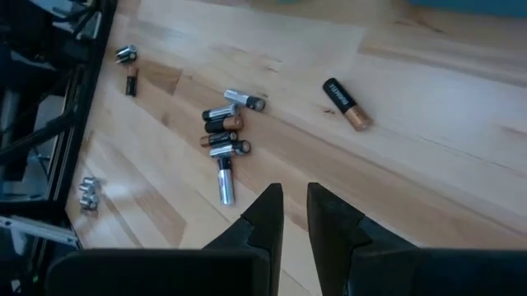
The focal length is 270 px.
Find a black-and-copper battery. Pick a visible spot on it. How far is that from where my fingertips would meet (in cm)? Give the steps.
Where the fingertips would meet: at (293, 196), depth: about 10.9 cm
Black-and-copper battery: at (359, 119), depth: about 20.0 cm
Ahead = object depth - fingertip depth = 20.0 - 10.9 = 9.1 cm
Right of the fingertips: about 5.9 cm
Down from the fingertips: about -4.2 cm
Distance = sqrt(ahead^2 + right^2 + down^2) = sqrt(9.1^2 + 5.9^2 + (-4.2)^2) = 11.6 cm
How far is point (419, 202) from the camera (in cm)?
18.1
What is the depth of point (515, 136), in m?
0.15
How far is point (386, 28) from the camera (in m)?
0.20
